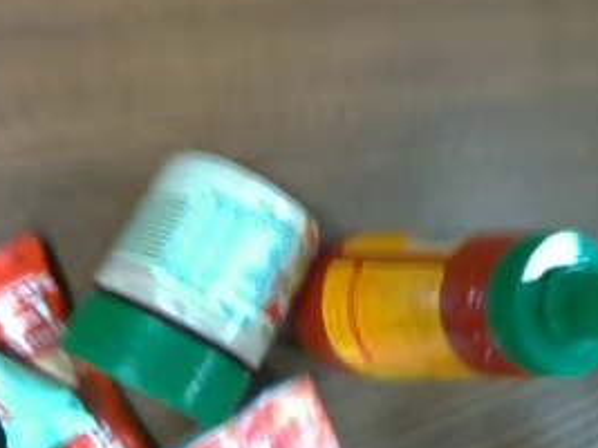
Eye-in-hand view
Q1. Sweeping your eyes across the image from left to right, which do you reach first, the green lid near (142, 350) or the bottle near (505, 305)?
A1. The green lid.

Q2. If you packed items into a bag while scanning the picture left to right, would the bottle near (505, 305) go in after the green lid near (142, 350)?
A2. Yes.

